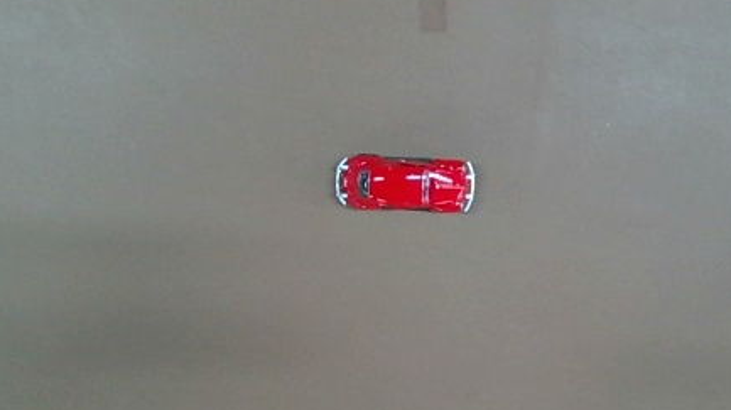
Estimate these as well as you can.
### Please, the length of the car?
[a] 6 cm
[b] 12 cm
b

### how wide is the car, more than 2 cm?
[a] No
[b] Yes
b

### what is distance of the car to the camera
[a] 450 cm
[b] 110 cm
[c] 222 cm
[d] 54 cm
d

